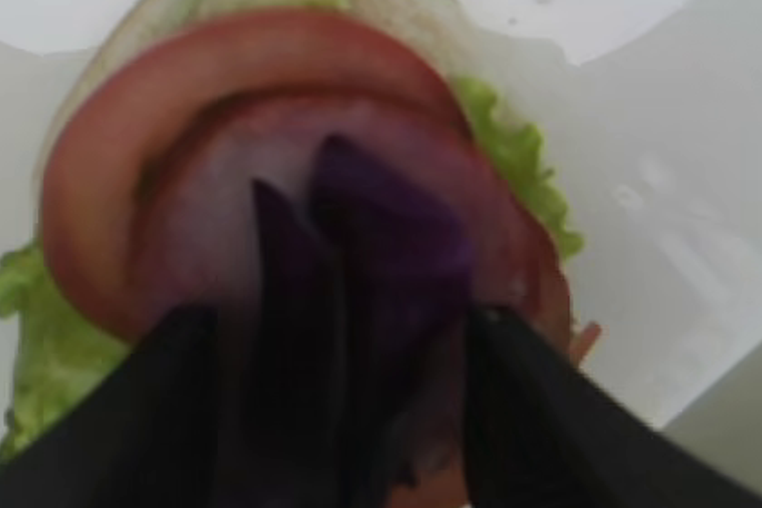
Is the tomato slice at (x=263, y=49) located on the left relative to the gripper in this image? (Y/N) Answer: Y
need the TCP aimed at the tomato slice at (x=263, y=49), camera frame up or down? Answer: up
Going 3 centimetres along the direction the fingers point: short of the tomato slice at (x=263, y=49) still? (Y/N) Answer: N
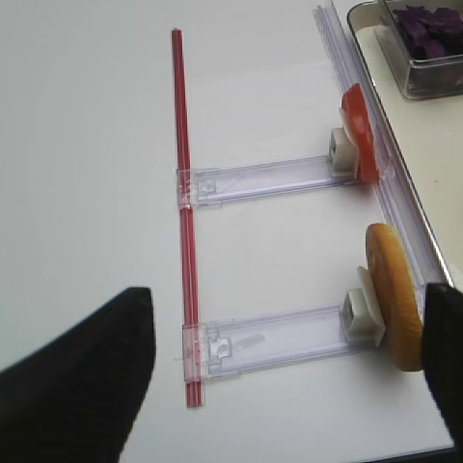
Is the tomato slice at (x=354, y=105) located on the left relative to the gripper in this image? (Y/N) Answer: N
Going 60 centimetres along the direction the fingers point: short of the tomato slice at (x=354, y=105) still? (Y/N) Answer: N
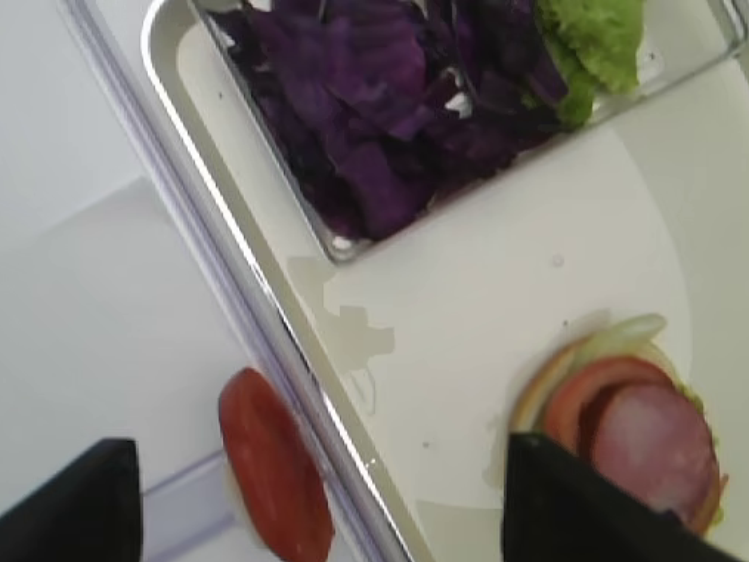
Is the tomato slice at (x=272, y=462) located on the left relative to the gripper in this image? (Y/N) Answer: Y
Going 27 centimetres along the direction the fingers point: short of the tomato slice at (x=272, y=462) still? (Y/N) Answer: N
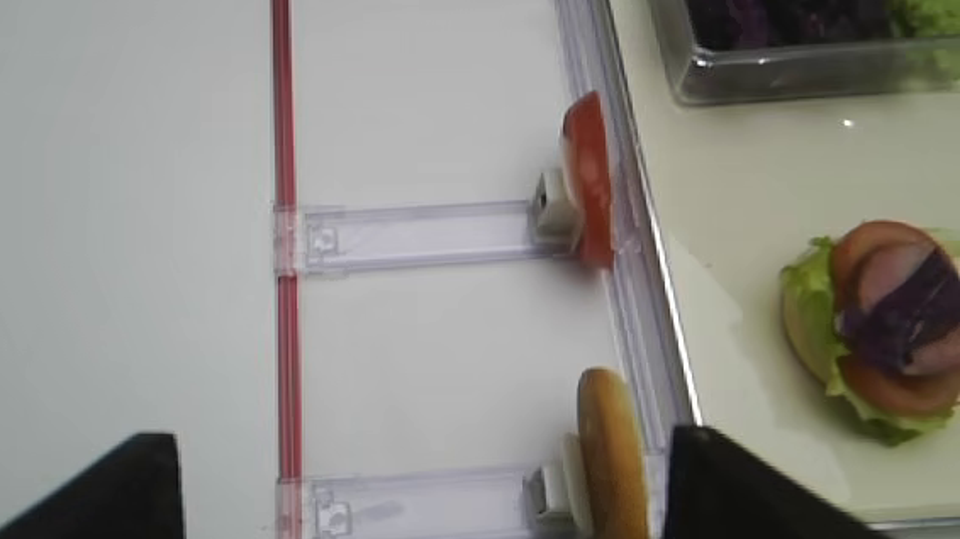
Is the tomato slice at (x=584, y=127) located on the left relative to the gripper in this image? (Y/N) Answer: N
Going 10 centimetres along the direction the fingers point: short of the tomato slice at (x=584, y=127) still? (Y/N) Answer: Y
